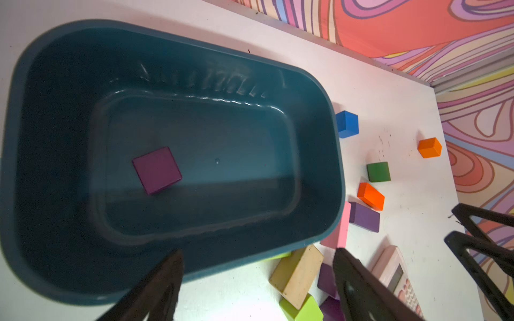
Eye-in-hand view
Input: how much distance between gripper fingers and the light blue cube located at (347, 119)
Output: 0.243 meters
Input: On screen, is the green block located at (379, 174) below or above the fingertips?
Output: above
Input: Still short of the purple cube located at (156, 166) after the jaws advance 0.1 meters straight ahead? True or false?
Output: false
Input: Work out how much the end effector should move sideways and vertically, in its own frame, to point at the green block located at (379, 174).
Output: right 0.201 meters, down 0.070 meters
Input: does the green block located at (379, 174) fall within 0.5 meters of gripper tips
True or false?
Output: true
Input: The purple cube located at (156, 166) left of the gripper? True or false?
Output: true
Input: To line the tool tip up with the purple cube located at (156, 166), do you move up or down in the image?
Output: up
